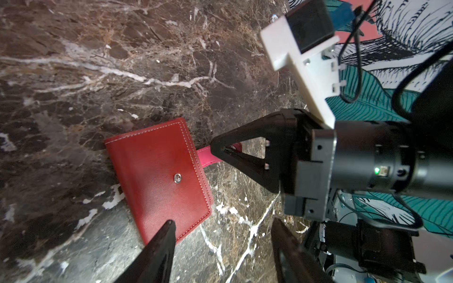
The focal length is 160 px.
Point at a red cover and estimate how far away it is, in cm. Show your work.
Position in the image: (154, 152)
Endpoints: (144, 129), (184, 237)
Apparent size = √((184 − 144)² + (237 − 129)²) = 115 px
Physical size ≈ 10.4 cm
Depth = focal length × physical size / apparent size = 160 × 10.4 / 115 = 14.5 cm
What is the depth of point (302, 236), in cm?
32.7
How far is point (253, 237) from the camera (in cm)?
23.8
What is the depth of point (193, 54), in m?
0.214
